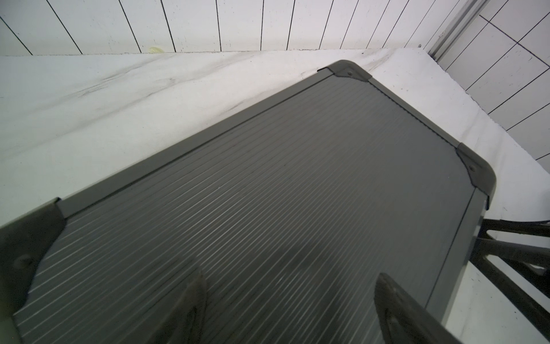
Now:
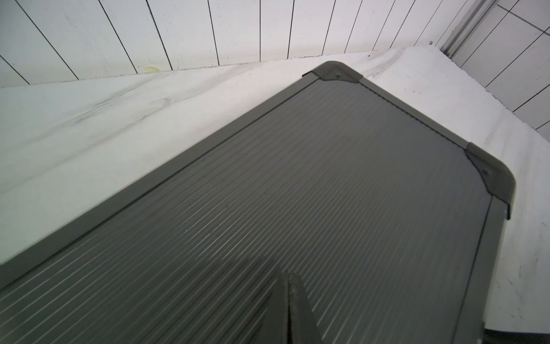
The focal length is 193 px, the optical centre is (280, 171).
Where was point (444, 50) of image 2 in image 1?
[431, 53]
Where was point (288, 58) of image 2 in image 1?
[287, 49]
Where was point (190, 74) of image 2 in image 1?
[194, 57]
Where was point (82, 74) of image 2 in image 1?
[86, 49]
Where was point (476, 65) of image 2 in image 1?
[459, 69]
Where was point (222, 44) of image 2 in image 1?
[226, 31]
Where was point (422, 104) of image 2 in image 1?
[409, 101]
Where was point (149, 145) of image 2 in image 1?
[155, 121]
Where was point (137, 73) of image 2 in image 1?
[141, 52]
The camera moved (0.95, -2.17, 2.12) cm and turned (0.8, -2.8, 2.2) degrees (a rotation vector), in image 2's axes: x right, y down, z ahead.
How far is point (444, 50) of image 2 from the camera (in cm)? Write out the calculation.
Same point in image 1: (431, 53)
Lens distortion: small, but non-square pixels can throw off triangulation
Depth ≈ 51.3 cm
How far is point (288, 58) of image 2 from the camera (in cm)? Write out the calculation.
Same point in image 1: (287, 49)
Lens distortion: small, but non-square pixels can throw off triangulation
Depth ≈ 38.1 cm
